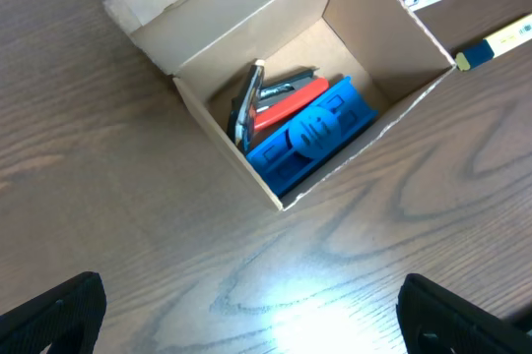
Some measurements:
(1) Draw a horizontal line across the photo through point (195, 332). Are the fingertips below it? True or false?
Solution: False.
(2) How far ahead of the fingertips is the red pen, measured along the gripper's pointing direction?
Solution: Around 10.4 inches.
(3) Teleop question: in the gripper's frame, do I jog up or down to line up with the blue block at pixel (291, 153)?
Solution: Down.
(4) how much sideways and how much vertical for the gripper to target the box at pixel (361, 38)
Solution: Right: 4.6 inches and up: 2.2 inches.
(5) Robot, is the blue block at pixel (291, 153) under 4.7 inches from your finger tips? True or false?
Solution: False.
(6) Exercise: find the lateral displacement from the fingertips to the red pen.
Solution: Right: 2.4 inches.
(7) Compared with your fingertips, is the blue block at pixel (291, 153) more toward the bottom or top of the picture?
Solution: Top.
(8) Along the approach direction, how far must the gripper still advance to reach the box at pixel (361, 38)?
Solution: Around 11.5 inches.
